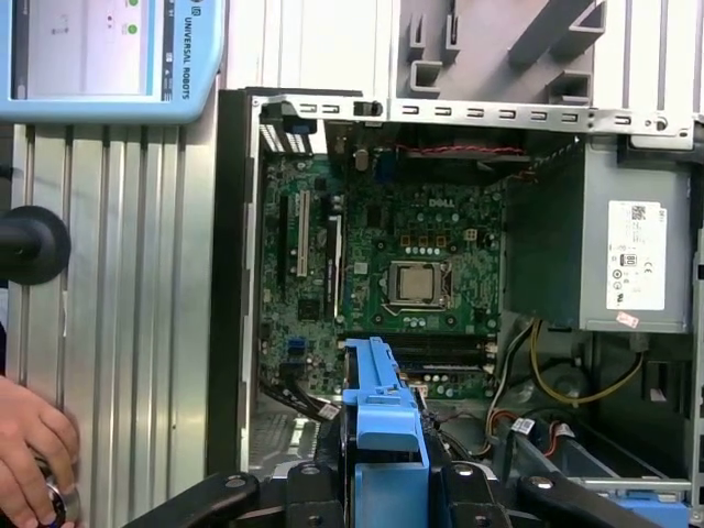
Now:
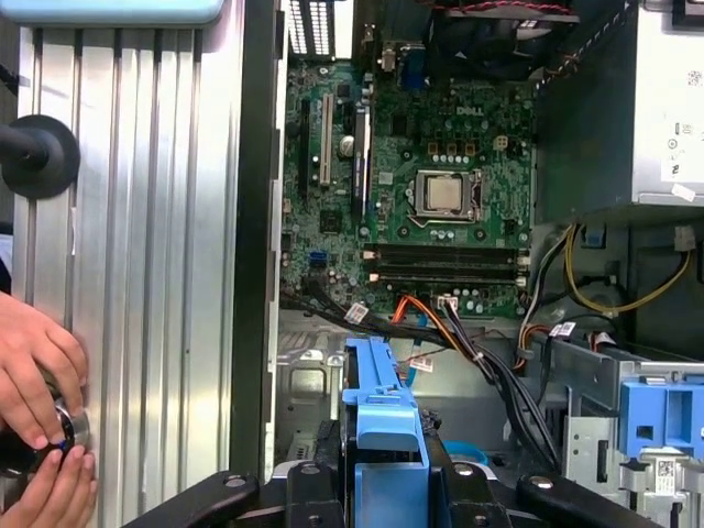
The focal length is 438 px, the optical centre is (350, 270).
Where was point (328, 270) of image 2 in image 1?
[306, 356]
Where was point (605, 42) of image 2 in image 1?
[561, 164]
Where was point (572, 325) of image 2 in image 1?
[532, 422]
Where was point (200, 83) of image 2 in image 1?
[184, 174]
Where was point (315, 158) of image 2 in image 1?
[292, 251]
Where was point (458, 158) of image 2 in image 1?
[429, 250]
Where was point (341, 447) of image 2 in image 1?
on the gripper
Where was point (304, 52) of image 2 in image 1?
[281, 150]
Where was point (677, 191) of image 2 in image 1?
[621, 319]
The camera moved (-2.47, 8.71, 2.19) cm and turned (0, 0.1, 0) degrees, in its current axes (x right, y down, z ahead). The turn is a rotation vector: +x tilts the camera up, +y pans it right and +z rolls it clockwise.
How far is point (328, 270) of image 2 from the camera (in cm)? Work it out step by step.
Match in image 1: (306, 356)
Lens distortion: small
With the camera's turn undone = (306, 356) rotated by (0, -0.1, 0) degrees = (305, 356)
Disparity in y = 356 − 270 = 86 px
Pixels from centre = 356 − 270 = 86 px
Depth = (focal length × move down − pixels from centre × move ahead) / disparity = (438 × 8.71 − 86 × 2.19) / 86 = (3814.98 − 188.34) / 86 = 3626.64 / 86 = 42.2 cm
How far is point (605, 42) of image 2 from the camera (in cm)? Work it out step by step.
Match in image 1: (561, 164)
Lens distortion: small
With the camera's turn undone = (561, 164) rotated by (0, -0.1, 0) degrees = (560, 164)
Disparity in y = 164 − 42 = 122 px
Pixels from centre = 164 − 270 = -106 px
Depth = (focal length × move down − pixels from centre × move ahead) / disparity = (438 × 8.71 − (-106) × 2.19) / 122 = (3814.98 − (-232.14)) / 122 = 4047.12 / 122 = 33.2 cm
